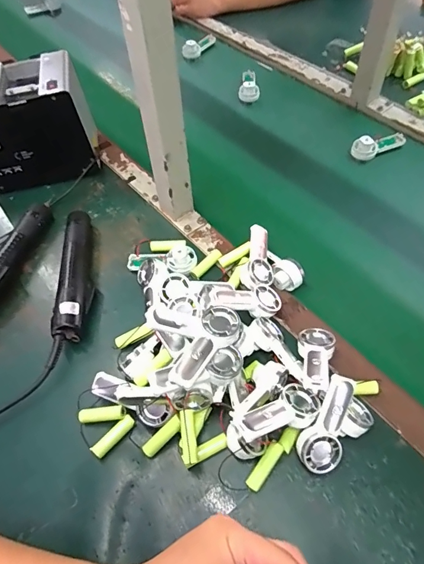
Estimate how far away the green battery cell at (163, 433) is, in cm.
42.2
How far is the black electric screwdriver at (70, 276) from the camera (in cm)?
54.8
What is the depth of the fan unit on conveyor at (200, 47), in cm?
92.8
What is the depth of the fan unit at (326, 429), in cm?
39.2
